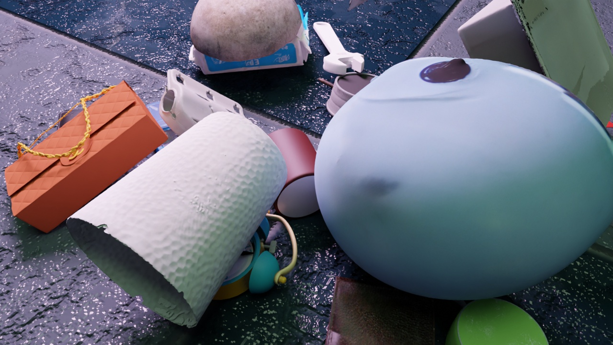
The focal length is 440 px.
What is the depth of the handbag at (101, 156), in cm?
51.0
